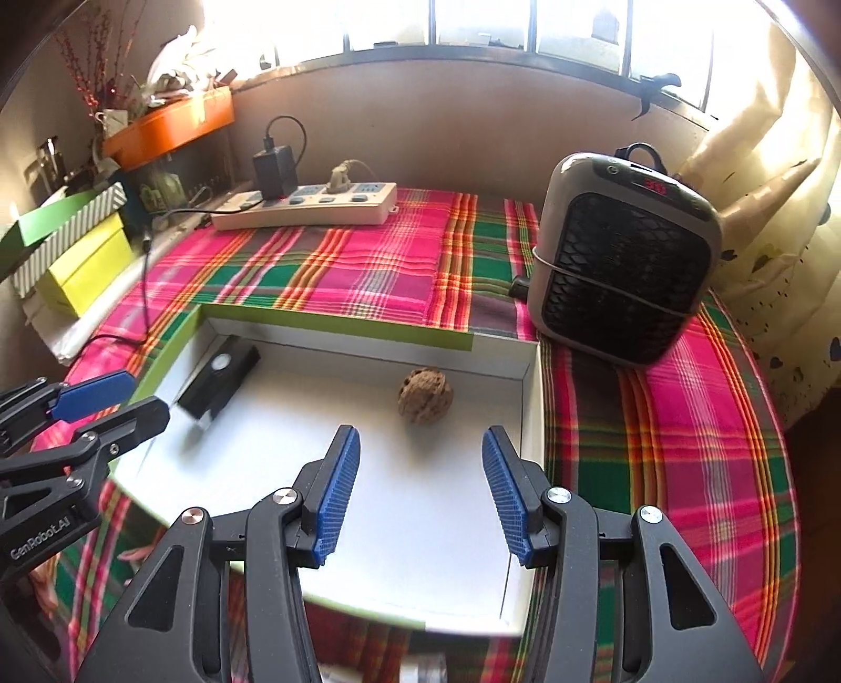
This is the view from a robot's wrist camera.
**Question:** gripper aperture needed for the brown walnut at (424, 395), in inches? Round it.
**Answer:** 1 inch.

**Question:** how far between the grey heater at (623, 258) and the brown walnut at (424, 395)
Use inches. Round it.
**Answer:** 5 inches.

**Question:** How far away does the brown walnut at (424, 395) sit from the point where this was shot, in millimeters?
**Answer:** 162 millimeters.

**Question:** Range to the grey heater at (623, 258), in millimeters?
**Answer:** 149 millimeters.

